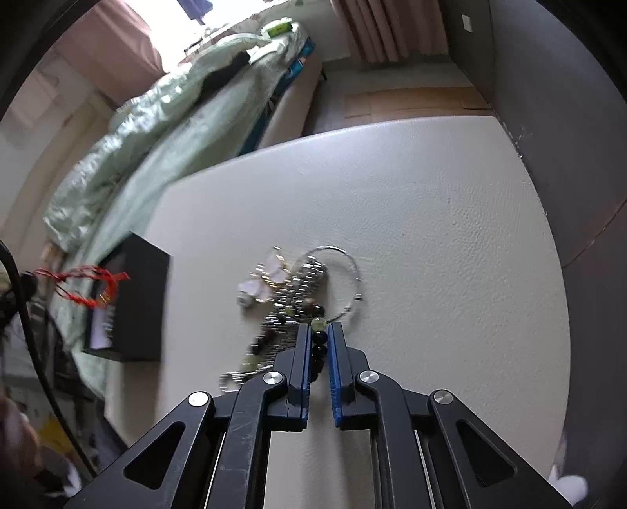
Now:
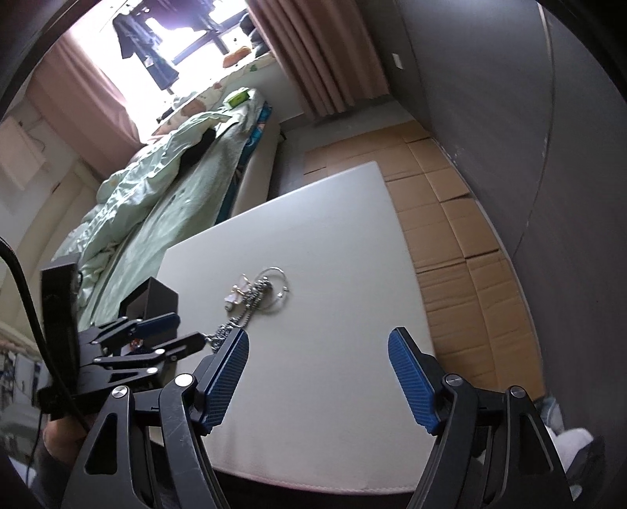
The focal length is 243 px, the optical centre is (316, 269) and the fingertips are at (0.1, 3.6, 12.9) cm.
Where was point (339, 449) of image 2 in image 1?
out of view
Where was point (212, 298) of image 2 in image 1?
[220, 277]
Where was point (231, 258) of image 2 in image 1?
[256, 212]
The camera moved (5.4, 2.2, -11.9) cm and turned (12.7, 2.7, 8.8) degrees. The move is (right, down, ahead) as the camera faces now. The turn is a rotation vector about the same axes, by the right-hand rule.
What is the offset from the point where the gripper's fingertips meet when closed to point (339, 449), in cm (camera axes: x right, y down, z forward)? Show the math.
Match in image 1: out of view, so can't triangulate
Depth by eye ~ 14.6 cm
Right of the camera ~ 1.7 cm
Down from the camera ~ 13.7 cm
Offset = (right, down, depth) - fingertips = (1.7, 13.7, 14.6) - (0.1, 3.6, 12.9) = (1.6, 10.1, 1.7) cm
Between the fingers? no
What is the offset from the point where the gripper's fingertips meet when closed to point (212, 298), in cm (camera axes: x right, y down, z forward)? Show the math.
Match in image 1: (220, 277)
Lens distortion: small
Without the rotation = (220, 277) rotated by (-12.7, -2.7, -8.8) degrees = (209, 349)
Disparity in y = 349 - 298 = 51 px
Pixels from centre = 349 - 269 = 80 px
Depth = (focal length * move down - pixels from centre * move ahead) / disparity = (243 * 2.2 - 80 * (-11.9)) / 51 = (534.6 - (-952)) / 51 = 1486.6 / 51 = 29.1 cm
Right of the camera ~ -13.4 cm
Down from the camera ~ 3.7 cm
Offset = (right, down, depth) - fingertips = (-13.4, 3.7, 29.1) - (0.1, 3.6, 12.9) = (-13.5, 0.1, 16.2) cm
Between the fingers? no
